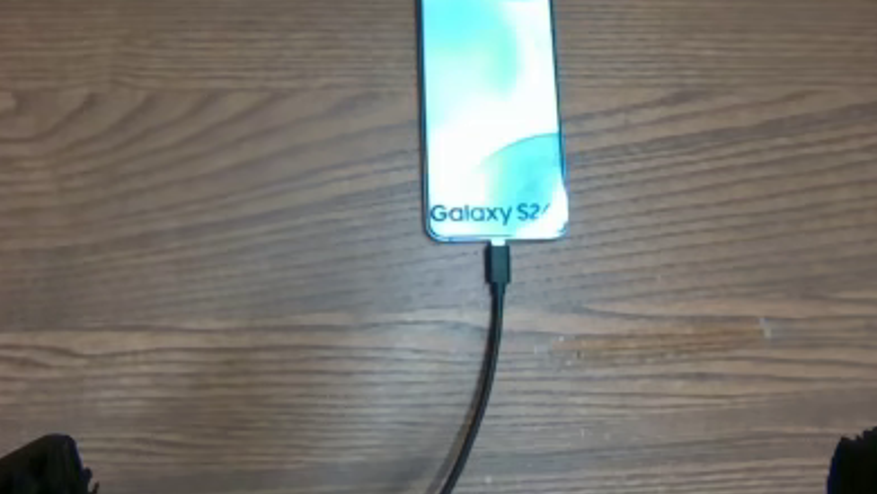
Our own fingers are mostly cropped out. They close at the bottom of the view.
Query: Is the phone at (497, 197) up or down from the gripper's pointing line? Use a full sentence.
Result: For pointing at the phone at (497, 197), the required vertical shift in the gripper's frame is down.
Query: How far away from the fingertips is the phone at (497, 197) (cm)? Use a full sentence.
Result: From the fingertips, the distance to the phone at (497, 197) comes to 29.5 cm.
